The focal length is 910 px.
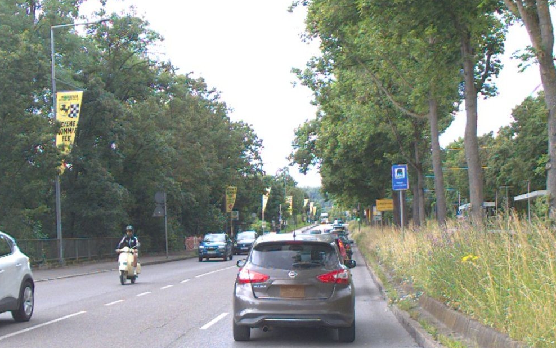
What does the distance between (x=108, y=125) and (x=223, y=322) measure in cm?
3322

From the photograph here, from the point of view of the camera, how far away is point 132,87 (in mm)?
60160

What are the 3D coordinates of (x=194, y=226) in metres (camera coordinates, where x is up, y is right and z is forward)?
(-4.23, -7.16, 77.44)

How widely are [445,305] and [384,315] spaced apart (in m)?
3.10

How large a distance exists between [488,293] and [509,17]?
17.7 ft

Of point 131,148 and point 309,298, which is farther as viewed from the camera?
point 131,148

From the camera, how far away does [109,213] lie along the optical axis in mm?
46693

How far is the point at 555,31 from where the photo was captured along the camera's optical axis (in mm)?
14569

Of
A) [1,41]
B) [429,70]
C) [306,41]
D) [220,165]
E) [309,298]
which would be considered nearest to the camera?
[309,298]

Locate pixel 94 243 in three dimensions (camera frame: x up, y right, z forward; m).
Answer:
(-3.38, -9.35, 45.94)

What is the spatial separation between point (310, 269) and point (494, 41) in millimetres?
12897

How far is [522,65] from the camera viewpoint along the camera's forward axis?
1446 centimetres

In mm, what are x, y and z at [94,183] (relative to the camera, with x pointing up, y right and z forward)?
(-438, -9258, 45734)

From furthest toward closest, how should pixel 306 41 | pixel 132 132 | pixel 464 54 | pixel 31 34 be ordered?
pixel 132 132 > pixel 31 34 > pixel 306 41 > pixel 464 54

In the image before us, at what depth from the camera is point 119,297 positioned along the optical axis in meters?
21.1

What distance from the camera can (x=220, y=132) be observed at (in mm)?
77789

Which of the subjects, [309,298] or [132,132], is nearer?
[309,298]

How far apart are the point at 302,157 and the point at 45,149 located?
2675 centimetres

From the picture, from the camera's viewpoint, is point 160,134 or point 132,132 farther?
point 160,134

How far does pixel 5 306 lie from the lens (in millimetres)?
14430

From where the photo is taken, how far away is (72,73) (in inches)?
2027

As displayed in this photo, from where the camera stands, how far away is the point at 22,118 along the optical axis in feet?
122

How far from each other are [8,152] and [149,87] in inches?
989
